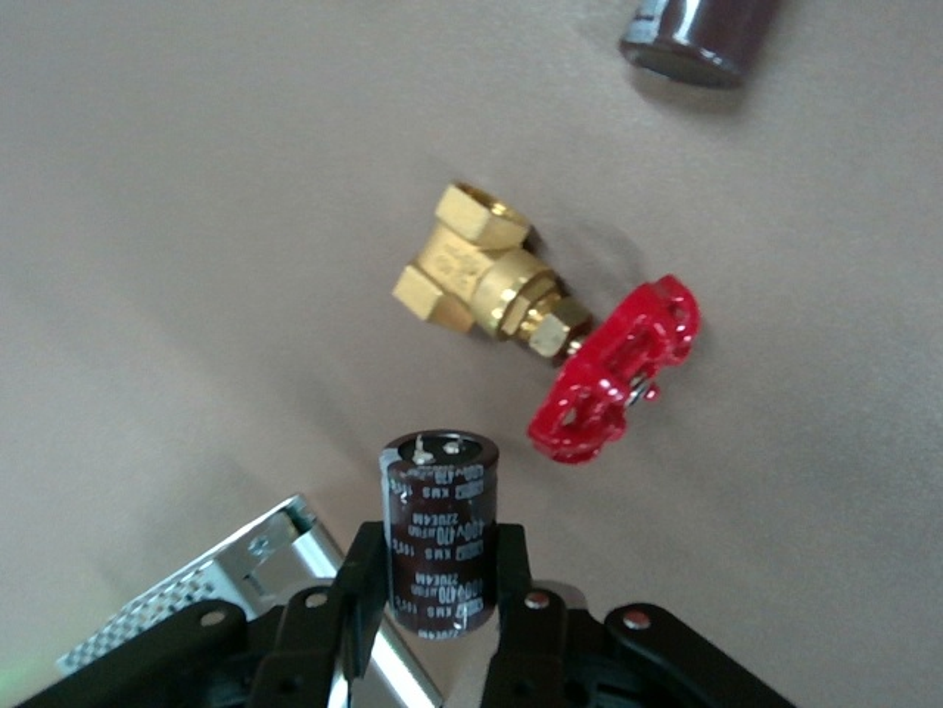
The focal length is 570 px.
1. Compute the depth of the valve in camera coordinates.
0.139 m
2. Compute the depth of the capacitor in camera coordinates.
0.138 m
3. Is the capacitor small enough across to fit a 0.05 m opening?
yes
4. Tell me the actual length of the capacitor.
0.053 m
